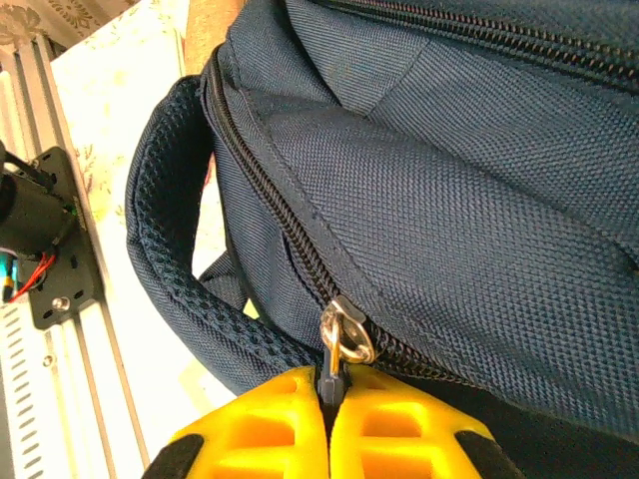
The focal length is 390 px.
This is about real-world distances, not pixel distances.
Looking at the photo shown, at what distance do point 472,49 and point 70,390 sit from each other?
0.390 m

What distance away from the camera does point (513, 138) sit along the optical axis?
0.283ft

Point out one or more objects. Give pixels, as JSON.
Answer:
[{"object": "padded strap", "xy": [171, 259]}, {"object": "metal zipper slider", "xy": [344, 334]}]

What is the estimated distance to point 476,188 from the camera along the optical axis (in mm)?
83

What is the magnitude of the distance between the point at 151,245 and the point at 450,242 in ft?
0.316

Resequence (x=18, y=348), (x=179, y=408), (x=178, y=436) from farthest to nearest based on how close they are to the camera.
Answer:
(x=18, y=348) > (x=179, y=408) > (x=178, y=436)

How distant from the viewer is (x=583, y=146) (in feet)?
0.260

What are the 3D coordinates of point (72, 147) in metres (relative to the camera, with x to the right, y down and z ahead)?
(-0.282, -0.104, 0.436)

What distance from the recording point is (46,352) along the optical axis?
0.351 m

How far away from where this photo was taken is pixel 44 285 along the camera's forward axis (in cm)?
36.6

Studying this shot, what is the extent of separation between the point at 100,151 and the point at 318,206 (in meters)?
0.412

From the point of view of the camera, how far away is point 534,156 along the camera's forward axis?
0.274 ft

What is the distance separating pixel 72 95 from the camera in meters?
0.467

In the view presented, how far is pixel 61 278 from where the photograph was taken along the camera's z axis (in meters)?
0.363

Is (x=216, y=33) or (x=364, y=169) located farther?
(x=216, y=33)

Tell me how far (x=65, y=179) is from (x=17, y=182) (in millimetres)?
70

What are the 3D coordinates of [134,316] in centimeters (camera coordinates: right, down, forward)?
(-16.5, 6.8, 33.9)

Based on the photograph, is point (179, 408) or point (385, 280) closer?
point (385, 280)
